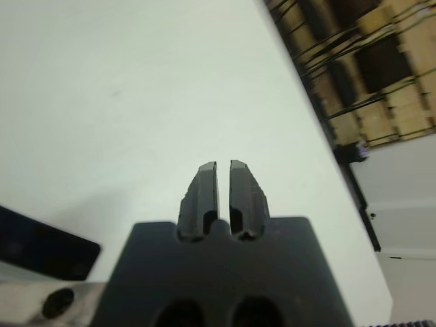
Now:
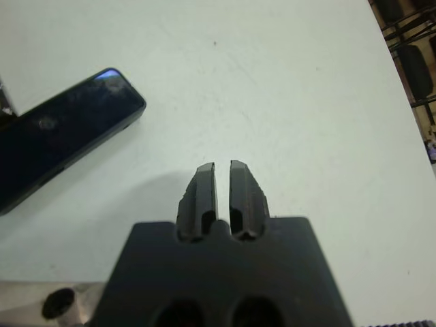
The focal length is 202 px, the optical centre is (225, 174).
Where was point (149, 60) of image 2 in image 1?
[46, 112]
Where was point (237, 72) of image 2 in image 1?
[142, 114]
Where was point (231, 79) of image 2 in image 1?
[135, 120]
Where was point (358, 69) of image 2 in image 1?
[266, 98]
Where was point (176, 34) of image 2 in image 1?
[76, 85]
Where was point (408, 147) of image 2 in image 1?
[314, 159]
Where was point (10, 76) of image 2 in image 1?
out of view
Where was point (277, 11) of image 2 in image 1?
[184, 54]
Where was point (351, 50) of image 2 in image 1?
[260, 82]
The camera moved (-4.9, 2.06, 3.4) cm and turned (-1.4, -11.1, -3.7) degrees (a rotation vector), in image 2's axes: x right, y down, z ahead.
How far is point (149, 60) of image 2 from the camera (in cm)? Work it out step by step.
In image 1: (46, 112)
Lens distortion: small
Corrected for the turn = (46, 112) rotated by (1.4, 11.1, 3.7) degrees = (109, 106)
Parallax in y = 106 - 60 = 46 px
Pixels from centre = 106 - 174 = -68 px
Depth = (focal length * move down - pixels from centre * move ahead) / parallax = (202 * 2.06 - (-68) * 3.4) / 46 = (416.12 - (-231.2)) / 46 = 647.32 / 46 = 14.1 cm
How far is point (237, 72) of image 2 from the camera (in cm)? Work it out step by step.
In image 1: (142, 114)
Lens distortion: small
Corrected for the turn = (142, 114) rotated by (1.4, 11.1, 3.7) degrees = (188, 108)
Parallax in x = 188 - 237 = -49 px
Pixels from centre = 188 - 225 = -37 px
Depth = (focal length * move right - pixels from centre * move ahead) / parallax = (202 * (-4.9) - (-37) * 3.4) / (-49) = (-989.8 - (-125.8)) / (-49) = -864 / (-49) = 17.6 cm
